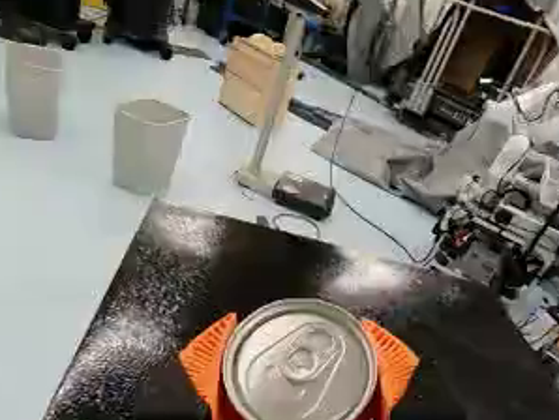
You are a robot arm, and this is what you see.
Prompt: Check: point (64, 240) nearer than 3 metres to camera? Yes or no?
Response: yes

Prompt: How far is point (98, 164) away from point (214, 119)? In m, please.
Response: 1.43 metres

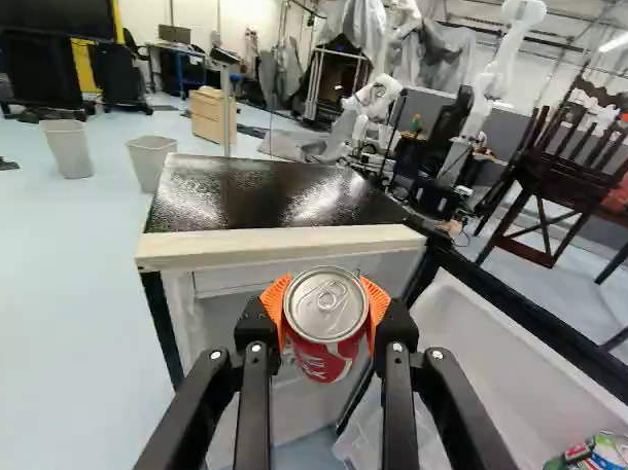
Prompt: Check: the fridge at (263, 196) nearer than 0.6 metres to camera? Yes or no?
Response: yes

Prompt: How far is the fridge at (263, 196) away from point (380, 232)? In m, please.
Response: 0.23 metres

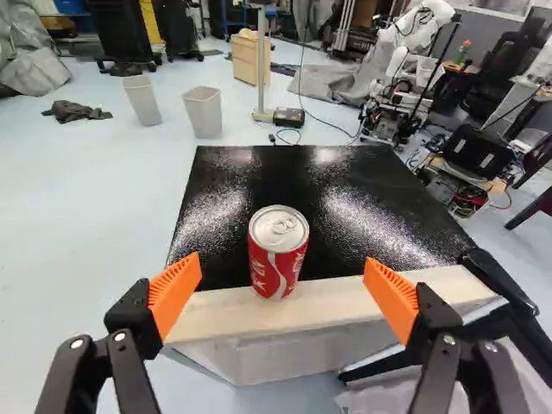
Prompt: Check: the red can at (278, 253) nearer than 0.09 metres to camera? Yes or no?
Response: no

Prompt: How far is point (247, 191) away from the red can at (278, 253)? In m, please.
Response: 0.23 metres

